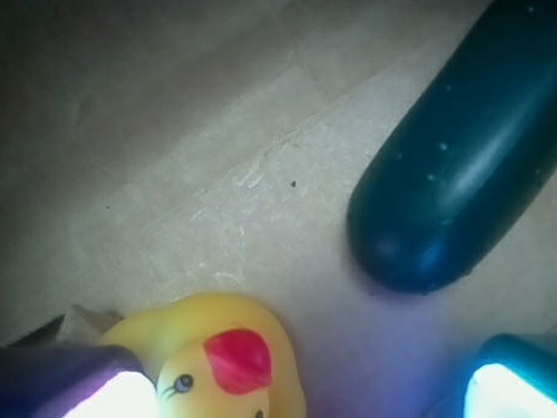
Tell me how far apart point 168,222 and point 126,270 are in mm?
11

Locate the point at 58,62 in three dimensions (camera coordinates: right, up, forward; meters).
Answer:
(-0.040, 0.027, 0.074)

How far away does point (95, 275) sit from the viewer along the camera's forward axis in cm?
7.0

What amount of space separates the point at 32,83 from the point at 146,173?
27mm

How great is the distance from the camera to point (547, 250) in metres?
0.07

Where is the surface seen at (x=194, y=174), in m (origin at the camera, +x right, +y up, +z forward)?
(-0.015, 0.006, 0.072)

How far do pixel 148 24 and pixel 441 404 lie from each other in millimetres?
86

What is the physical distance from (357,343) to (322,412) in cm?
1.3

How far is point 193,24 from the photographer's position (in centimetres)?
7.6

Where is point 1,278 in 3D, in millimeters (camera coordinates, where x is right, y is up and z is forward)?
(-49, -12, 70)

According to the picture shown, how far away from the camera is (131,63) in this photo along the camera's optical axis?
0.245 ft

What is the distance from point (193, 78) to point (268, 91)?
0.01m

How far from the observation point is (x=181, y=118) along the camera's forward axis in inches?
2.89

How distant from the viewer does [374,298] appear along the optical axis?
0.07 metres

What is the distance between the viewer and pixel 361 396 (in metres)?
0.07

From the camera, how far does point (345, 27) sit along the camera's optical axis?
7.5 cm

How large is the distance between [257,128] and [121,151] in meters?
0.03

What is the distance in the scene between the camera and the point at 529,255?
0.220 ft
